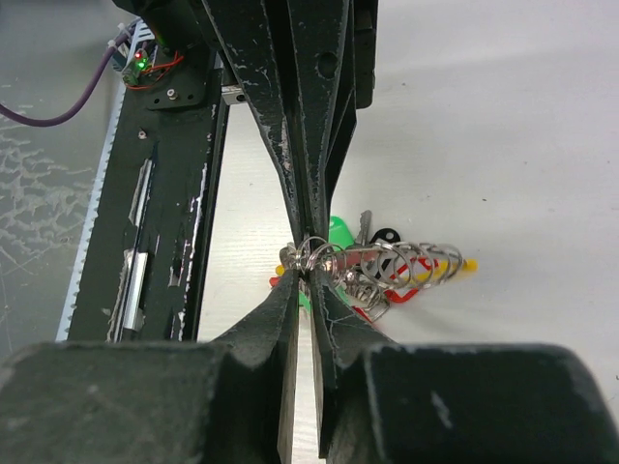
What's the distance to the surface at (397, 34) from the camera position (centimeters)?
36.9 centimeters
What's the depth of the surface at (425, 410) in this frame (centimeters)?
3.0 centimeters
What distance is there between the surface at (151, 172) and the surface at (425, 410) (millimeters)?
390 millimeters
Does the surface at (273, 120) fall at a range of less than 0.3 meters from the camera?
yes
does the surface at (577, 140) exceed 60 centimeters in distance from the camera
no
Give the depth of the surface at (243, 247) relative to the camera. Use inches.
13.1 inches
